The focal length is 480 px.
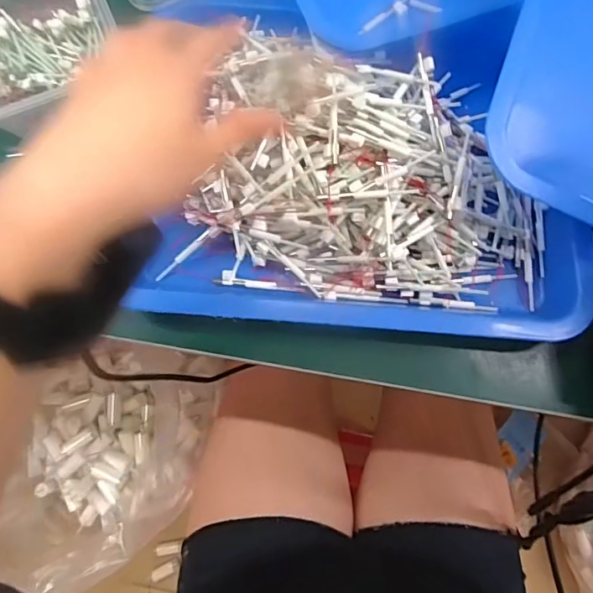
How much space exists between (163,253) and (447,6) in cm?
28.0

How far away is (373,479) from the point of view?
0.55 m

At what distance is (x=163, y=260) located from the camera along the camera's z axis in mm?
336

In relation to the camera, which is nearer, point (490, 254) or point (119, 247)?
point (119, 247)

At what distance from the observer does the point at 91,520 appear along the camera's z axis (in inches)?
28.97

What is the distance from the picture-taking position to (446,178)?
31.5cm

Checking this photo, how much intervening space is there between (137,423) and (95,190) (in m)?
0.64

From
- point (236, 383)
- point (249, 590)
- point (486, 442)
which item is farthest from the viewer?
point (236, 383)

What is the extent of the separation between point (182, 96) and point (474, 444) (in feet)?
1.55

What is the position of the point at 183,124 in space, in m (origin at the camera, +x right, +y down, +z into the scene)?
(-0.049, -0.076, 0.203)

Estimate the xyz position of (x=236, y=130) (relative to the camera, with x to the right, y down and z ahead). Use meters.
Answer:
(-0.028, -0.079, 0.219)

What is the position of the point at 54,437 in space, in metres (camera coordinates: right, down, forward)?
(-0.360, 0.205, 0.760)

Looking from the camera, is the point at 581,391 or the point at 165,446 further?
the point at 165,446

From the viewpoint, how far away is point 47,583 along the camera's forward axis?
52.9cm

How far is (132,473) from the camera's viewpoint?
72.6 cm

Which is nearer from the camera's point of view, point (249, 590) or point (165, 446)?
point (249, 590)

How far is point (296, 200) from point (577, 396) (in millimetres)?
229

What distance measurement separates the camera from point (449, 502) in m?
0.50

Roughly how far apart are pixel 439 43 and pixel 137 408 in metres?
0.67

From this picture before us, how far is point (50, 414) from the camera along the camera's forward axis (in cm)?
79.6

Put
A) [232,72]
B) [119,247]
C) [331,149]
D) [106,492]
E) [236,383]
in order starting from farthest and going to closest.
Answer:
[106,492], [236,383], [232,72], [331,149], [119,247]

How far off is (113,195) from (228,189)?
0.431 ft

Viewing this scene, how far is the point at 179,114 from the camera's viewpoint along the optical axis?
0.20 metres
